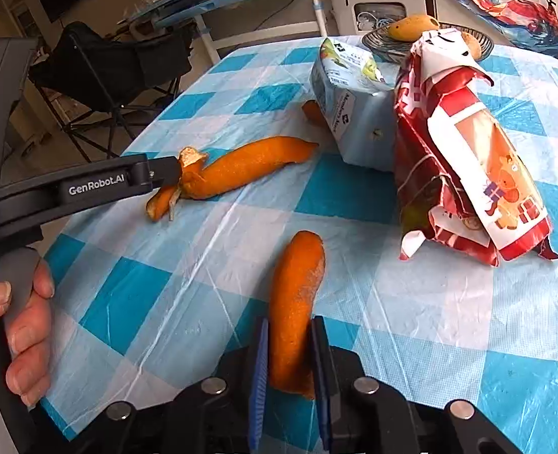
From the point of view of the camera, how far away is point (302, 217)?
170 mm

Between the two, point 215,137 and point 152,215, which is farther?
point 215,137

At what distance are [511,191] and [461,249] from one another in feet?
0.116

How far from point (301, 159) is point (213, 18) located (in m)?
1.578

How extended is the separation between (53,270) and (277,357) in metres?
0.223

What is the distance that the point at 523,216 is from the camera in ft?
0.320

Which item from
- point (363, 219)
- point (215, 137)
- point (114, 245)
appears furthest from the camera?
point (215, 137)

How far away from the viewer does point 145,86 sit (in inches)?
35.43

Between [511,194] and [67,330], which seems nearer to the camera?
[511,194]

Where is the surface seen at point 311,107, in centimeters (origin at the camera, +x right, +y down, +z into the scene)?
(2.4, -9.1, 22.1)

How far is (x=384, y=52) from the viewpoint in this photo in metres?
0.286

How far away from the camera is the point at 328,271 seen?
0.143 metres

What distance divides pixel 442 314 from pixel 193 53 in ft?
5.154

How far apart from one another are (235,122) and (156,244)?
137 millimetres

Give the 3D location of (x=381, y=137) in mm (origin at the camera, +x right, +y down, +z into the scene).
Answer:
(52, -47, 150)

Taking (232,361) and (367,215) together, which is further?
(367,215)

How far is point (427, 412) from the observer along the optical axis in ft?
0.212

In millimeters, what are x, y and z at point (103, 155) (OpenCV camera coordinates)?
(-924, -390, 1424)

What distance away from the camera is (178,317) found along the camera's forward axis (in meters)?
0.148

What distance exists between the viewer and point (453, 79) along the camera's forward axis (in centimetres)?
10.5

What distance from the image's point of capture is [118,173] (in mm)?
126

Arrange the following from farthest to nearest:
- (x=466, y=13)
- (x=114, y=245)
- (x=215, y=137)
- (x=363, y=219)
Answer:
(x=466, y=13)
(x=215, y=137)
(x=114, y=245)
(x=363, y=219)

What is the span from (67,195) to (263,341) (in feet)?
0.315
